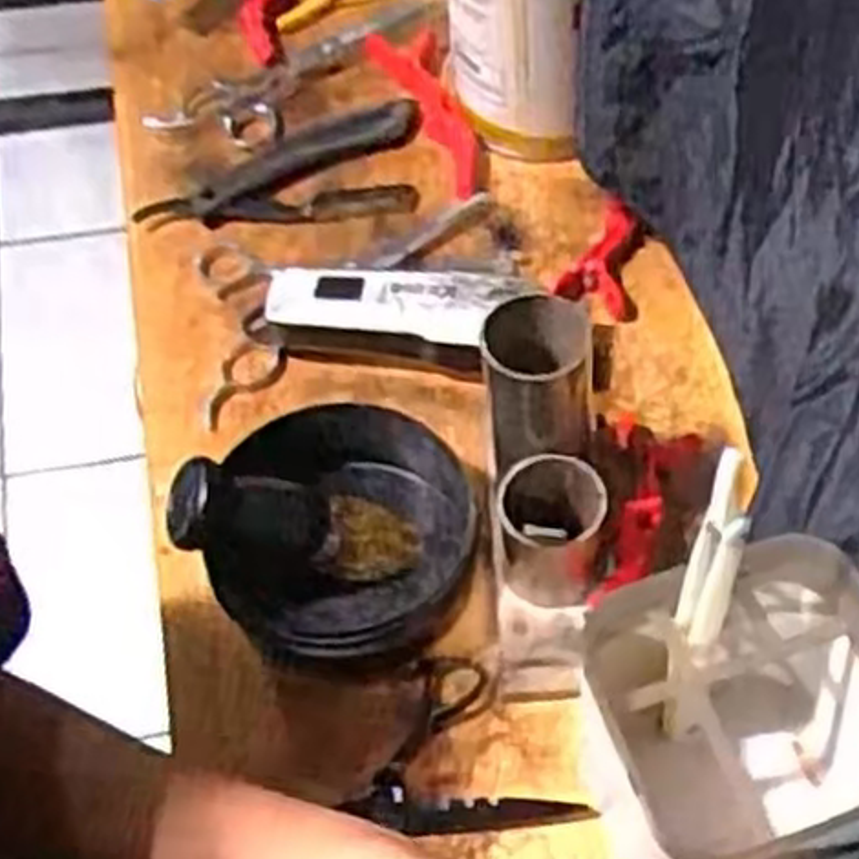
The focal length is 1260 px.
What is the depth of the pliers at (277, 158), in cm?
58.5
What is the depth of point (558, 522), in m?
0.443
